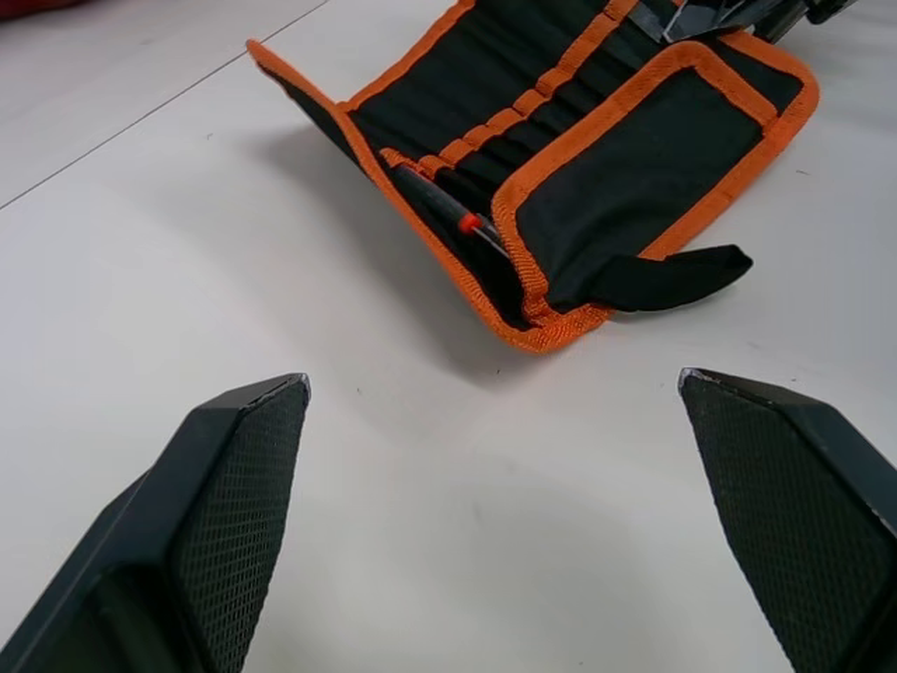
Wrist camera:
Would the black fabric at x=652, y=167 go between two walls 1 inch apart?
No.
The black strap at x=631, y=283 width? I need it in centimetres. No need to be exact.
~2 centimetres.
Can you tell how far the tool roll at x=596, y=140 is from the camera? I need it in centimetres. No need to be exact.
~21 centimetres.
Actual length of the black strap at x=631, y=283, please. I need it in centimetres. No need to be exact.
~5 centimetres.
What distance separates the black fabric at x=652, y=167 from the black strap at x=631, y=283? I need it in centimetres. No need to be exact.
~5 centimetres.
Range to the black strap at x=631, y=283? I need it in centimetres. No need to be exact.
~19 centimetres.
